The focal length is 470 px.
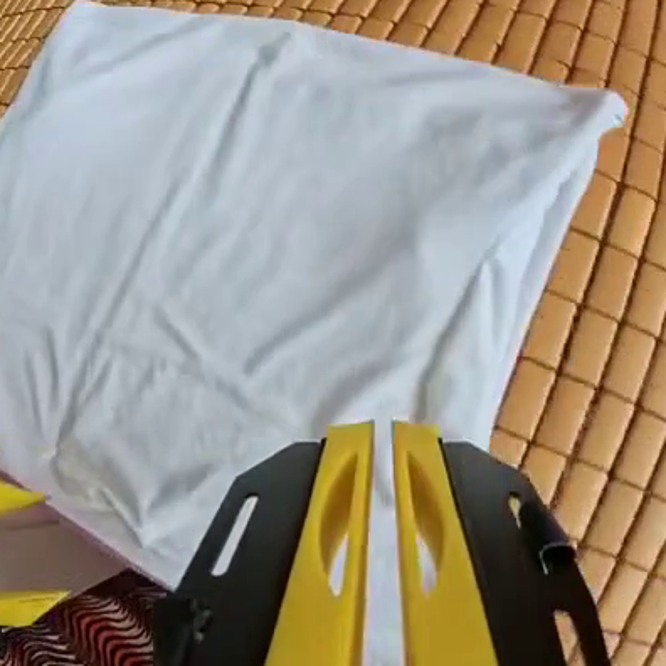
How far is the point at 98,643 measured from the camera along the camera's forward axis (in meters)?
0.396

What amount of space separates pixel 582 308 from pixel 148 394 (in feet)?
0.870

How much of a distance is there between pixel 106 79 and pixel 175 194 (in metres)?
0.151

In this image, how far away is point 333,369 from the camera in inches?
9.94

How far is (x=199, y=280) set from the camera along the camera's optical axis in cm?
29.1

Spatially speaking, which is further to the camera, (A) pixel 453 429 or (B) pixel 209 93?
(B) pixel 209 93

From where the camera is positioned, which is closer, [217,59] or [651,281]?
[651,281]

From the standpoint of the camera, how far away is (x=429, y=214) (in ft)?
0.877

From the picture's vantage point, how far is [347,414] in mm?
244

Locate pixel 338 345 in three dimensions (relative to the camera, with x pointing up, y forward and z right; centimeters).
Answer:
(-0.7, 25.7, 0.3)

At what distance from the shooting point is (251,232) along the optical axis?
29.0 centimetres

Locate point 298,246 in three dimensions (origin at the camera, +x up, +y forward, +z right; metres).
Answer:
(0.051, 0.281, -0.021)

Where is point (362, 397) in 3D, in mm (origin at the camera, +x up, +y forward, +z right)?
(-33, 241, 15)

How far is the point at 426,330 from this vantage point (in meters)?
0.244

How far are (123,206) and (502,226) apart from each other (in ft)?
0.820

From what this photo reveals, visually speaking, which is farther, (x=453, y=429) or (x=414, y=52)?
(x=414, y=52)

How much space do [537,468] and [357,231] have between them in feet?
0.555

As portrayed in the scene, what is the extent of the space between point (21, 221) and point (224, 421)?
24.7 centimetres

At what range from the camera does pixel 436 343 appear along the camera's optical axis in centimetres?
24.0

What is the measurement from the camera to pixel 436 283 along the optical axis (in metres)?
0.253
